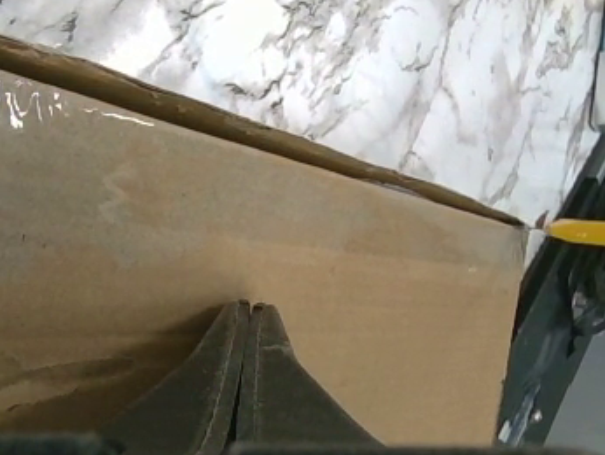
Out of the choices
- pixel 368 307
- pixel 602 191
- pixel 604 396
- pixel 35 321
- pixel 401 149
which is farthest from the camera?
pixel 604 396

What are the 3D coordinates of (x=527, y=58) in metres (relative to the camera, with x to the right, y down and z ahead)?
(0.137, -0.103, 0.423)

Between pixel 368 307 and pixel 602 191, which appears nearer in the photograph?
pixel 368 307

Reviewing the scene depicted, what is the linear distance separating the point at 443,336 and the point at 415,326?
2.1 cm

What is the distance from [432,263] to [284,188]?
0.254ft

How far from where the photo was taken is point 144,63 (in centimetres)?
19.5

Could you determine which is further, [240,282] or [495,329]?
[495,329]

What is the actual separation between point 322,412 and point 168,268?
2.59 inches

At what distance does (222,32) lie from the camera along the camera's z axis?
218 mm

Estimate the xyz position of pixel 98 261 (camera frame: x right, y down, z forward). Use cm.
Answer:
(-4.0, 0.7, 13.3)

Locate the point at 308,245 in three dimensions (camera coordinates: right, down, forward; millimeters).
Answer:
(1, 5, 172)

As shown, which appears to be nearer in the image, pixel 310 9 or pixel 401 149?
pixel 310 9

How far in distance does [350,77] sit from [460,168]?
116 mm

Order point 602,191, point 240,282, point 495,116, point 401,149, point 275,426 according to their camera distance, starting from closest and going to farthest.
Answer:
1. point 275,426
2. point 240,282
3. point 401,149
4. point 495,116
5. point 602,191

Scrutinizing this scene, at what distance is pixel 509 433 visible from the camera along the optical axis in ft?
1.576

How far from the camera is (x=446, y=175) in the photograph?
35.5 centimetres

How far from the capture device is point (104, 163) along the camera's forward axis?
131 millimetres

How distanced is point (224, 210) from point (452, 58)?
0.745ft

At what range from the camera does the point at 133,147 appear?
0.443 feet

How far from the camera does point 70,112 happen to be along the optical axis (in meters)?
0.127

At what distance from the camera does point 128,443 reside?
0.247ft

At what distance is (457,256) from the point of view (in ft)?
0.769

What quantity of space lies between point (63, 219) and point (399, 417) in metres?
0.136
